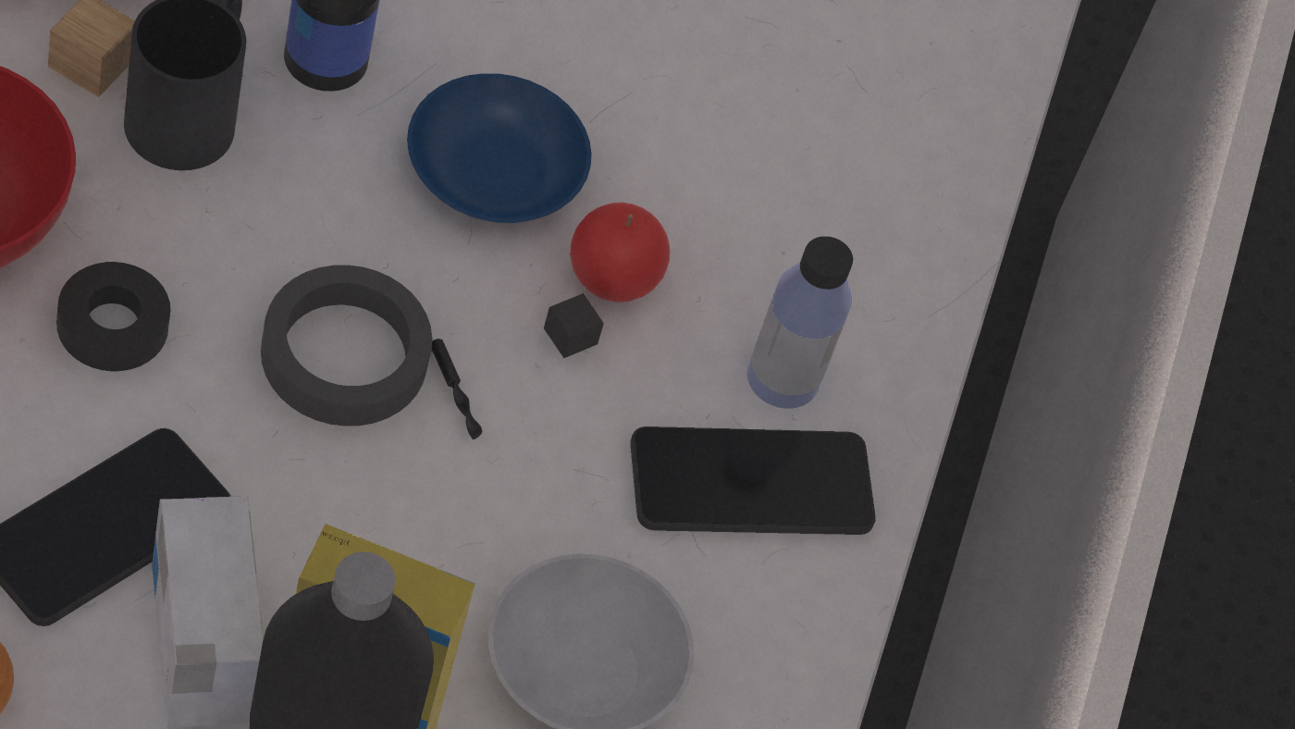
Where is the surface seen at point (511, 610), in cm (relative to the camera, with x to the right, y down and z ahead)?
(-8.0, 14.4, 209.7)

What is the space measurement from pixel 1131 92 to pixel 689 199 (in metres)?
0.72

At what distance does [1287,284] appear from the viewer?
10.702 feet

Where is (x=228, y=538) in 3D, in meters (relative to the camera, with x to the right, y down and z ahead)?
(-0.238, 0.099, 2.029)

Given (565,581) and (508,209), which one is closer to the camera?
(565,581)

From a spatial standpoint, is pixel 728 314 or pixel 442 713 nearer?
pixel 442 713

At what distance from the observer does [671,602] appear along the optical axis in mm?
2107

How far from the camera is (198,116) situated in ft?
7.27

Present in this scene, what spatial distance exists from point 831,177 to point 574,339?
0.24 metres

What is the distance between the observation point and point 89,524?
2096 millimetres

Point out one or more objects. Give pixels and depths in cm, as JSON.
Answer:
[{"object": "phone", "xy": [751, 480], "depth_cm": 219.5}]

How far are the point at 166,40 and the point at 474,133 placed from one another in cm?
20.8

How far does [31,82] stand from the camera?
2.20 metres

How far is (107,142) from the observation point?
7.420 feet

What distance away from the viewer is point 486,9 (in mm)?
2376

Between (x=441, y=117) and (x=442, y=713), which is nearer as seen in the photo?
(x=442, y=713)

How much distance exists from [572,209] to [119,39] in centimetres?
30.7

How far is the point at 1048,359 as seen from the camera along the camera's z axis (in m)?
2.82
